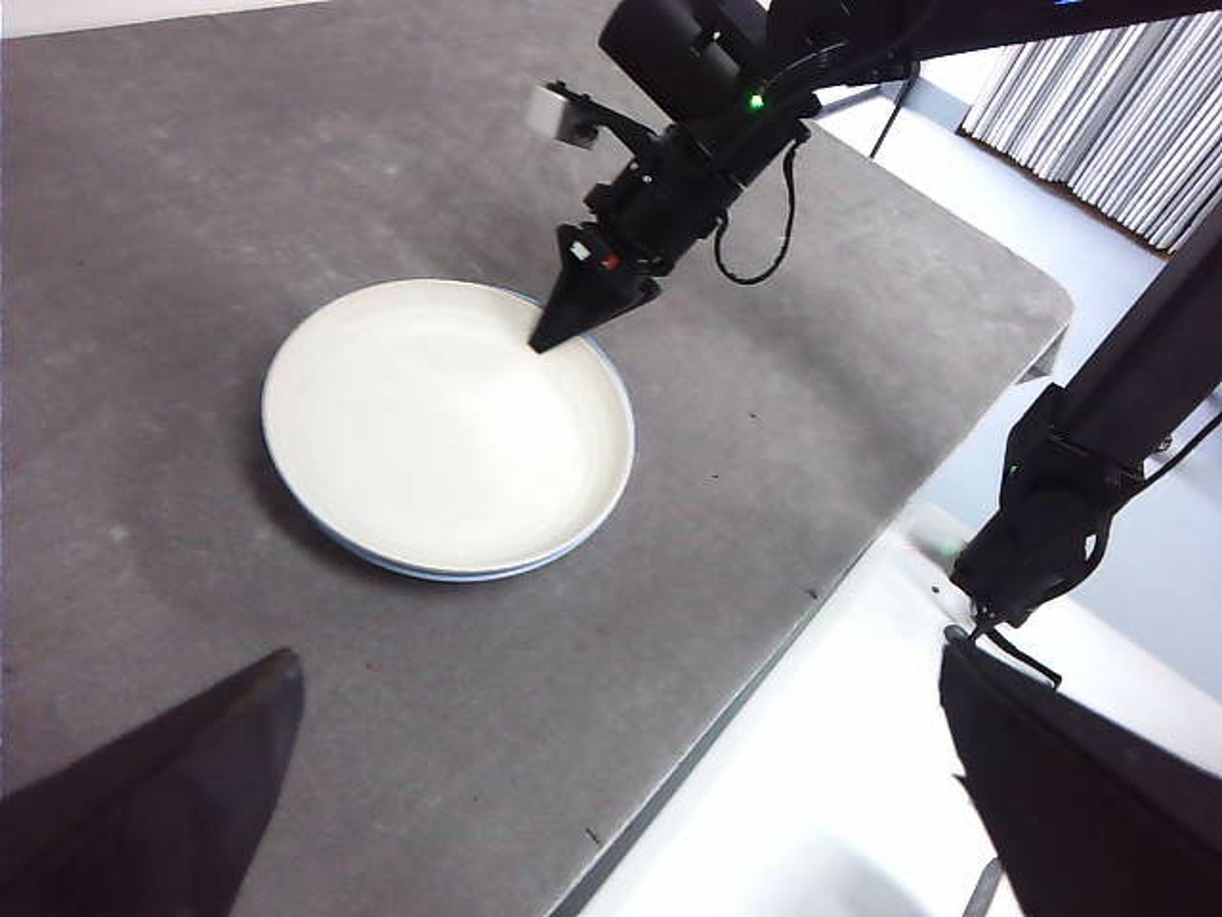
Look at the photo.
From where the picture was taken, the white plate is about 528mm away.
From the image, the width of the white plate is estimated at 220mm.
